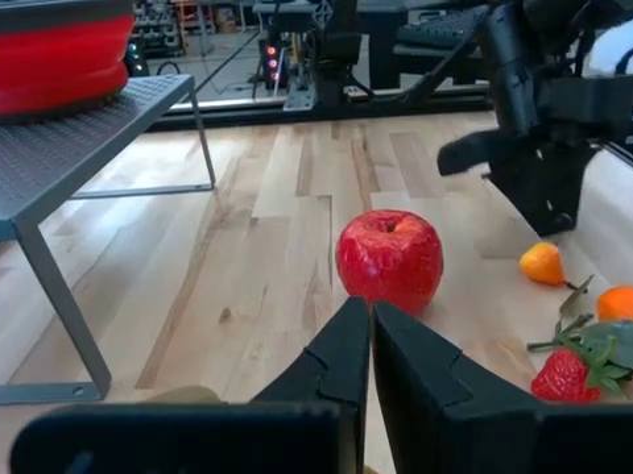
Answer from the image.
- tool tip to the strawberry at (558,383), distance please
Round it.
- 0.19m
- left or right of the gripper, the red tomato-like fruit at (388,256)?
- right
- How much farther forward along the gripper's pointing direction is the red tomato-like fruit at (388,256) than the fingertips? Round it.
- 0.17m
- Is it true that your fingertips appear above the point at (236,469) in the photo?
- yes
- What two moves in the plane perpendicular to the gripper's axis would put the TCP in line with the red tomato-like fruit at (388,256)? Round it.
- 0.03m to the right, then 0.05m down
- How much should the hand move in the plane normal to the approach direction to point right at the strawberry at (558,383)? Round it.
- 0.12m to the right, then 0.11m down
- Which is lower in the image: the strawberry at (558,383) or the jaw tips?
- the strawberry at (558,383)
